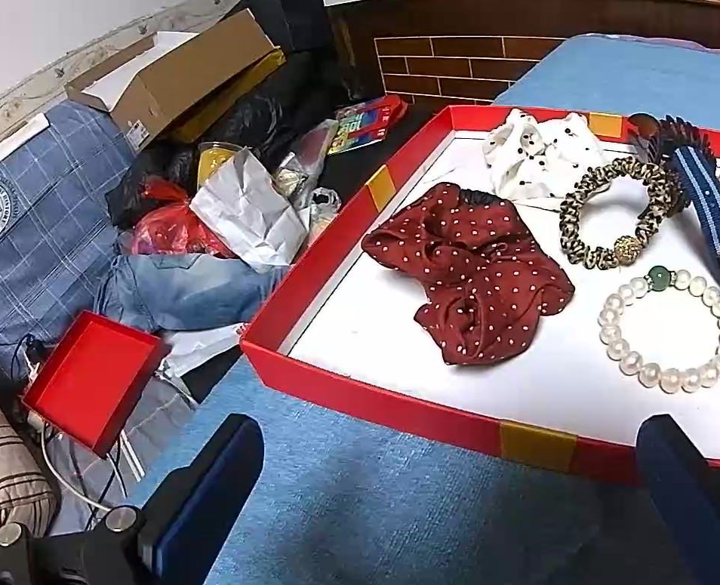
Along the viewing direction, how far away is point 687,382?
Somewhere near 14.7 cm.

Along the viewing direction, how far away is point 334,368?
Somewhere near 20.8 cm.

Along the viewing direction, how far away is point 167,286?
Somewhere near 78.0 cm.

Along the viewing direction, how far away is point 444,79?
Somewhere near 102.9 cm.

Along the viewing direction, how far away is point 607,23?
Somewhere near 68.2 cm.

Along the viewing direction, how far away is point 489,272?
Somewhere near 19.1 cm.

I'd like the distance from the camera to point 501,468.
Somewhere near 15.6 cm.

Work out how far point 687,382 is from point 489,272.
Looks like 9.6 cm.

